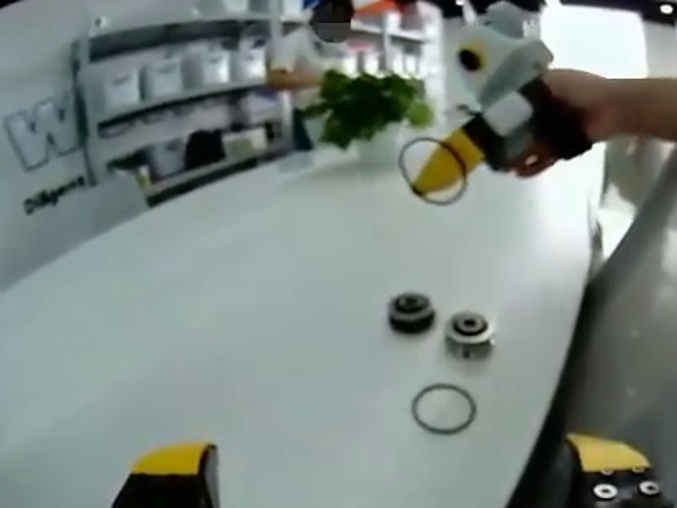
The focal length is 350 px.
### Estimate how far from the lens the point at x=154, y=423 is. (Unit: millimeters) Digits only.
235

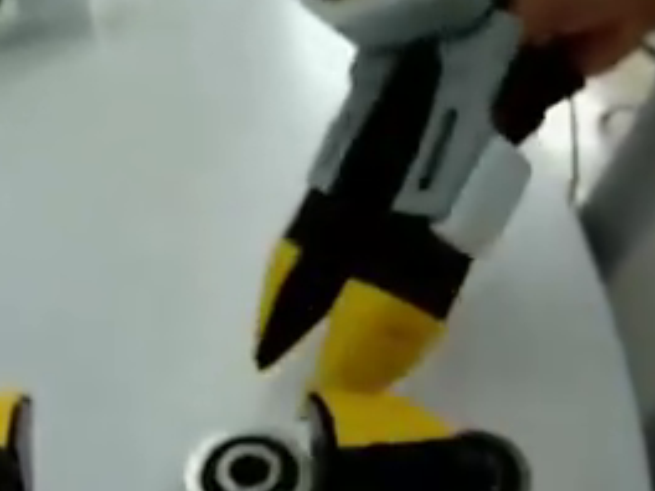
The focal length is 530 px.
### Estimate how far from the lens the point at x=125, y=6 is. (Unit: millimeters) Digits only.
759

